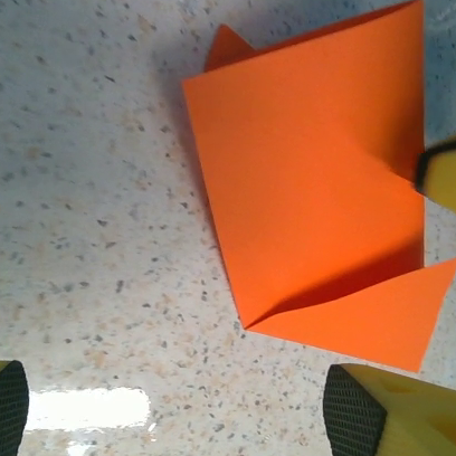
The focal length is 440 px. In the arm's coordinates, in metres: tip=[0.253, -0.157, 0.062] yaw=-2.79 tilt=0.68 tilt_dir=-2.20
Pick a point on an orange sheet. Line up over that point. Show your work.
Orange sheet: pixel (309, 123)
Going straight down, the gripper lands at: (82, 317)
Gap right in the picture ~ 0.075 m
Gap up in the picture ~ 0.062 m
Picture right, in the arm's axes = (cos(yaw), sin(yaw)) = (cos(-2.79), sin(-2.79)) = (-0.939, -0.344)
Picture up, in the arm's axes = (-sin(yaw), cos(yaw)) = (0.344, -0.939)
Move = gap right * picture right + gap up * picture up = 0.075 * (-0.939, -0.344) + 0.062 * (0.344, -0.939) = (-0.049, -0.084) m
Target = tip + move = (0.253, -0.157) + (-0.049, -0.084) = (0.204, -0.241) m
Distance to move = sqrt((-0.049)**2 + (-0.084)**2) = 0.097 m
Lined up before the move (within 0.02 m)? 0.097 >= 0.02, so no
